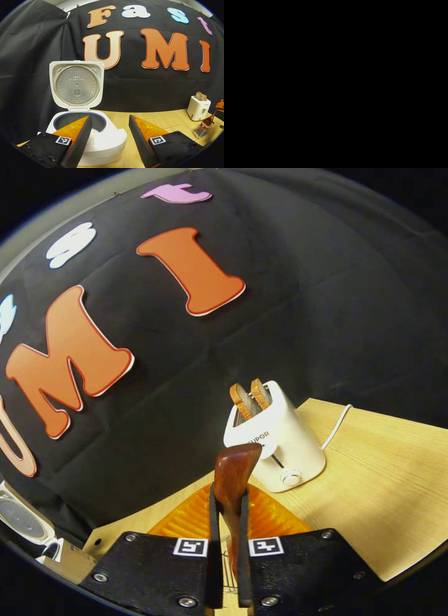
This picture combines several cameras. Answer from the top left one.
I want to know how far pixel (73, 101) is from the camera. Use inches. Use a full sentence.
From where the picture was taken, pixel (73, 101) is about 15.3 in away.

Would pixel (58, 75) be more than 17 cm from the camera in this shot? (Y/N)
Y.

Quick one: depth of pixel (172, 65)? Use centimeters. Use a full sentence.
Pixel (172, 65) sits 46.1 cm from the camera.

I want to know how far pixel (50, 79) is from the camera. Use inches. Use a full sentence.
Pixel (50, 79) lies at roughly 12.0 in from the camera.

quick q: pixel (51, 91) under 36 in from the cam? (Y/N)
Y.

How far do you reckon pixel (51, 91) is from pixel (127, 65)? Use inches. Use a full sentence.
The segment joining pixel (51, 91) and pixel (127, 65) has a length of 26.0 in.

